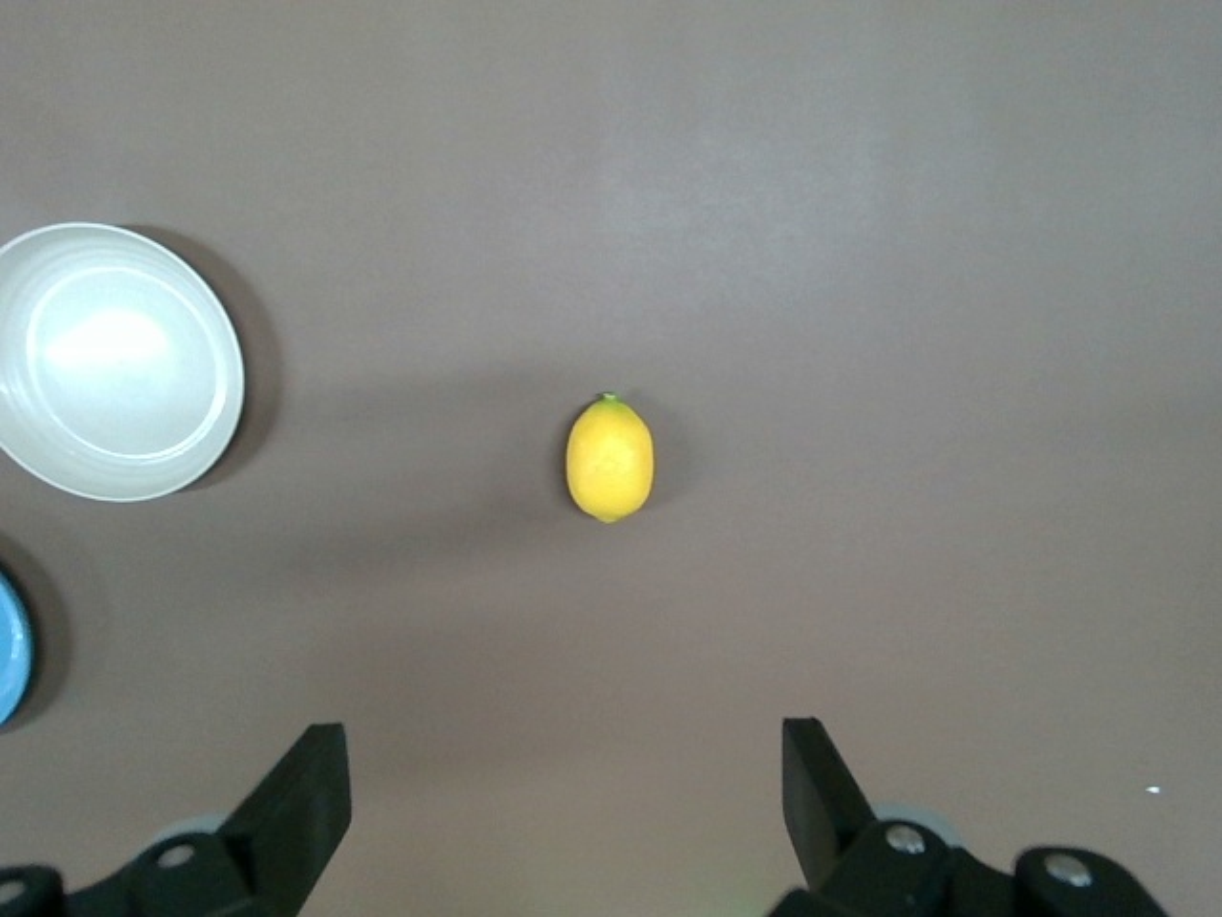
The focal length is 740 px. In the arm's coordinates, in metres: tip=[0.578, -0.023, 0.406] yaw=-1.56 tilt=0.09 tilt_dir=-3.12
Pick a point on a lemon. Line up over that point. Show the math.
Lemon: pixel (608, 463)
Where the gripper would land: (593, 441)
Error right in the image ≈ 0.010 m
Error up in the image ≈ -0.013 m
Image right, in the arm's axes = (cos(yaw), sin(yaw)) = (cos(-1.56), sin(-1.56)) = (0.011, -1.000)
Image up, in the arm's axes = (-sin(yaw), cos(yaw)) = (1.000, 0.011)
Move = error right * image right + error up * image up = 0.010 * (0.011, -1.000) + (-0.013) * (1.000, 0.011) = (-0.013, -0.010) m
Goal = tip + move = (0.578, -0.023) + (-0.013, -0.010) = (0.565, -0.033) m
Distance to move = sqrt((-0.013)^2 + (-0.010)^2) = 0.016 m
Lined up to begin with (within 0.02 m)? 0.016 < 0.02, so yes
